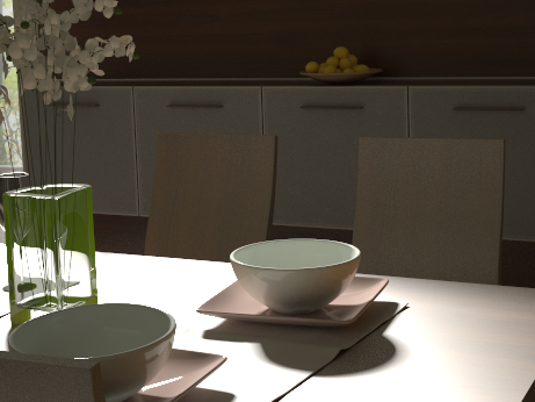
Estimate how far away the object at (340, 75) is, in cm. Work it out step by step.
Endpoints: (301, 75), (382, 70)
True size ≈ 32.9 cm
Size in the image = √((382 - 301)² + (75 - 70)²) = 81 px
Focal length ≈ 1030 px
Depth = focal length × true size / size in the image = 1030 × 32.9 / 81 = 418.4 cm
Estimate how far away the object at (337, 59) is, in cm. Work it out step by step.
Endpoints: (305, 68), (369, 66)
True size ≈ 25.9 cm
Size in the image = √((369 - 305)² + (68 - 66)²) = 64 px
Depth = focal length × true size / size in the image = 1030 × 25.9 / 64 = 416.8 cm
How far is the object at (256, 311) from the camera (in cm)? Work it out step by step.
Endpoints: (199, 307), (376, 297)
True size ≈ 31.8 cm
Size in the image = √((376 - 199)² + (307 - 297)²) = 177 px
Depth = focal length × true size / size in the image = 1030 × 31.8 / 177 = 185.1 cm
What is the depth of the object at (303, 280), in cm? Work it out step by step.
Endpoints: (229, 259), (359, 259)
True size ≈ 23.3 cm
Size in the image = 359 - 229 = 130 px
Depth = focal length × true size / size in the image = 1030 × 23.3 / 130 = 184.6 cm
